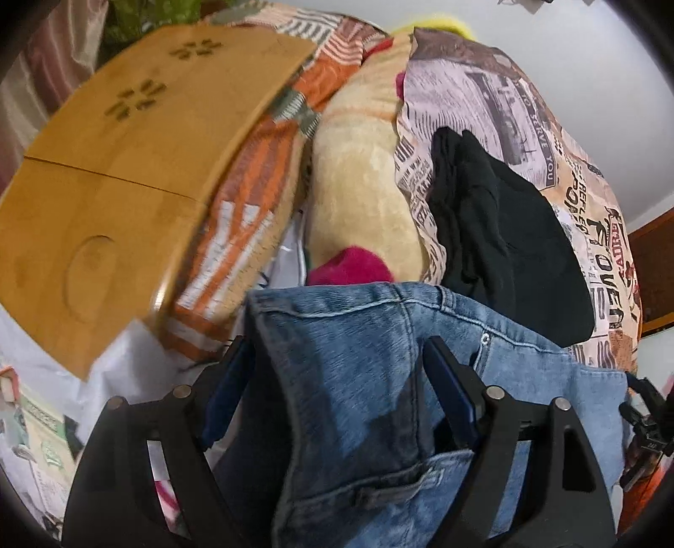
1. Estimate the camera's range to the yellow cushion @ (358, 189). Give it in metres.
0.168
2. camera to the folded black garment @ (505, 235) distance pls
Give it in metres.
0.209
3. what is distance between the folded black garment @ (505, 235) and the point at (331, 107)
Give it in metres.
0.237
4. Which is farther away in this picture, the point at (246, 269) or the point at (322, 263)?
point at (246, 269)
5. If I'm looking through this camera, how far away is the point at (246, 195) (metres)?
0.218
